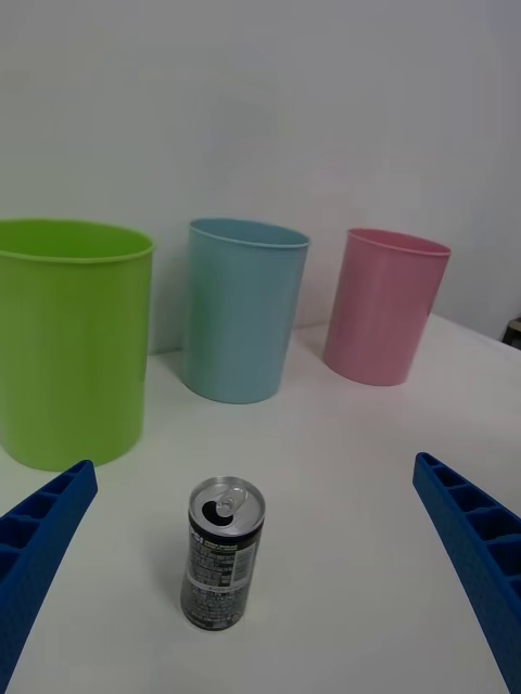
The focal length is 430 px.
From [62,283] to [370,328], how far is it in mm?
455

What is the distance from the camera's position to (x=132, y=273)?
380 millimetres

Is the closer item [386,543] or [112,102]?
[386,543]

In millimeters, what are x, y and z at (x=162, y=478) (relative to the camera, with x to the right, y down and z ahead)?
(-100, 134, 439)

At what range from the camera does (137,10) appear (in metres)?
0.481

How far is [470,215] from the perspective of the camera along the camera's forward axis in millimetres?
1004

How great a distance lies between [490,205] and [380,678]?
3.451 ft

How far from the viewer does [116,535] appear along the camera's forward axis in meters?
0.370

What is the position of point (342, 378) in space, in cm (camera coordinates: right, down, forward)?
(13.6, 4.9, 69.7)

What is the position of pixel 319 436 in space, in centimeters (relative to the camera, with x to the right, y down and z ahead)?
(7.7, 11.1, 54.1)

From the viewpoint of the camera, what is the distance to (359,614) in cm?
33.2

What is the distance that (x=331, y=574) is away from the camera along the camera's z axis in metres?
0.361

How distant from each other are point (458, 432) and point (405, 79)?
59.8 cm

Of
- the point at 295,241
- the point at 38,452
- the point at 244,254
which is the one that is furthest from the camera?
the point at 295,241

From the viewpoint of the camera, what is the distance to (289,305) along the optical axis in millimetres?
553

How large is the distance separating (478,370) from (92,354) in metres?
0.701

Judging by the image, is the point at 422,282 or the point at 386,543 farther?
the point at 422,282

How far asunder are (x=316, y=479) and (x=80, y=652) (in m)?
0.266

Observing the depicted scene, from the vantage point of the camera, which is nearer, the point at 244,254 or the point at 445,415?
the point at 244,254

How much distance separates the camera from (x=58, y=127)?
19.01 inches

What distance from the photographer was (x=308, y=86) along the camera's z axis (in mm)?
637

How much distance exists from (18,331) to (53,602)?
0.702ft

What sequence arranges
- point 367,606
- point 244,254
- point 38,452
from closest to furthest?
point 367,606 < point 38,452 < point 244,254
